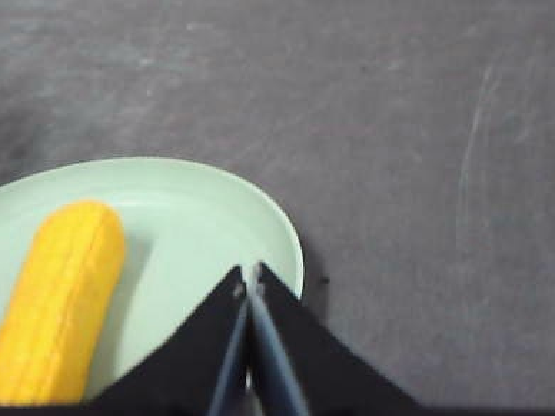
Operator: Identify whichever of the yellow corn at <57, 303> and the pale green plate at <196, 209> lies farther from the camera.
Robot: The farther one is the pale green plate.
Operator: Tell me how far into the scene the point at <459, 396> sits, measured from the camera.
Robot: I'd estimate 26.4 centimeters.
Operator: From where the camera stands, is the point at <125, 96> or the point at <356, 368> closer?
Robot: Going with the point at <356, 368>.
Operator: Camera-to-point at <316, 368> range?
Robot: The point at <316, 368> sits about 9.1 centimeters away.
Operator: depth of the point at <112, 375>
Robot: It's roughly 27.6 centimeters from the lens.
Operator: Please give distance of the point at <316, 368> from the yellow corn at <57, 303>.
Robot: roughly 19.5 centimeters
